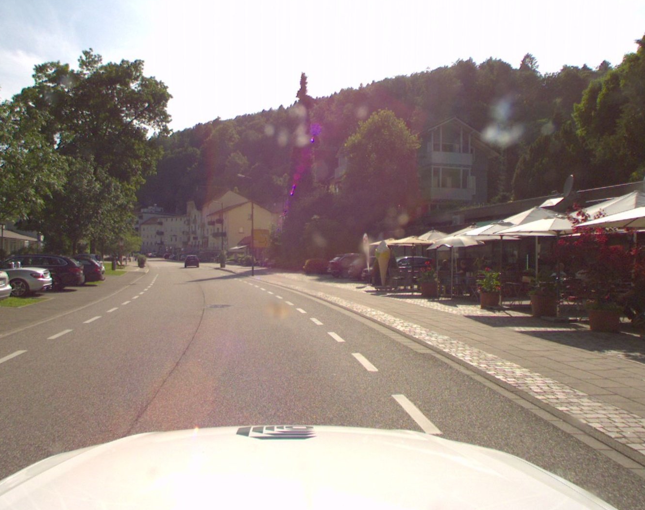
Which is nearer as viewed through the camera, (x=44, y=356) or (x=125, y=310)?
(x=44, y=356)

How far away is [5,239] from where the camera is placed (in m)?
55.8

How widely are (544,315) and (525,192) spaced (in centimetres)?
3134

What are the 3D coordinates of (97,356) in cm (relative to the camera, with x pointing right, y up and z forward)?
(-335, -148, 666)

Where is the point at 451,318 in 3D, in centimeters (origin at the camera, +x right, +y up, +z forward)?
(286, -141, 1116)

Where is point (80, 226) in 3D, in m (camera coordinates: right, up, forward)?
(-12.22, 1.42, 22.37)

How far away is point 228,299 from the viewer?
612 inches

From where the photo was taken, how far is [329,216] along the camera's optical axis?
150 feet

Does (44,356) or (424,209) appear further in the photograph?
(424,209)

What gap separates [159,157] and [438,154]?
2605 cm

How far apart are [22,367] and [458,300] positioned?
41.9ft

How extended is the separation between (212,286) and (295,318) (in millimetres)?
12622

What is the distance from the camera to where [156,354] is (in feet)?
22.3

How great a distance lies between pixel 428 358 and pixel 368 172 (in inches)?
1341

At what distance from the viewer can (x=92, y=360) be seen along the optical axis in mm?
6315

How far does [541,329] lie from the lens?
31.8 ft

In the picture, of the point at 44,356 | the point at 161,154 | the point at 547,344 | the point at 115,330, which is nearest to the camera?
the point at 44,356

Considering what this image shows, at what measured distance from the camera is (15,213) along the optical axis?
14.9 meters

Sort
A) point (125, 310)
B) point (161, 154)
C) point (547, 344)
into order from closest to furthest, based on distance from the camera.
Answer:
point (547, 344), point (125, 310), point (161, 154)

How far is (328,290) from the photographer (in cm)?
1920

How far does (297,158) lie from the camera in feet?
176

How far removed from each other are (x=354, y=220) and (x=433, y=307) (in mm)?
29901

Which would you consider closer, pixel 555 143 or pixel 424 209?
pixel 555 143
